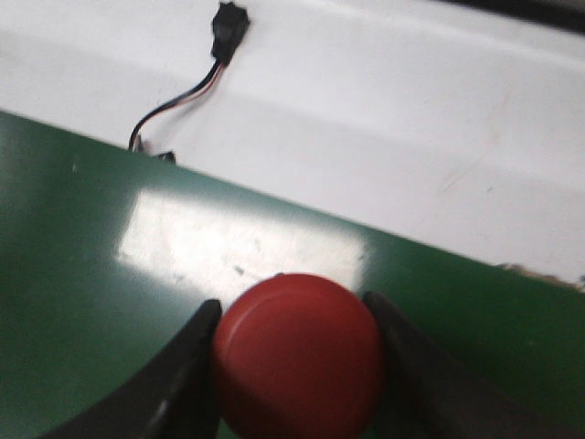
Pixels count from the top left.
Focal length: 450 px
the surface at (189, 185) z-depth (inches) = 8.8
the surface at (33, 310) distance to camera (inches) = 8.5
nearer the camera, the surface at (330, 400) or the surface at (555, 93) = surface at (330, 400)
distance camera to the surface at (335, 74) (inches) = 12.2
Distance (the surface at (189, 185), the surface at (330, 400)) (inches) = 6.2
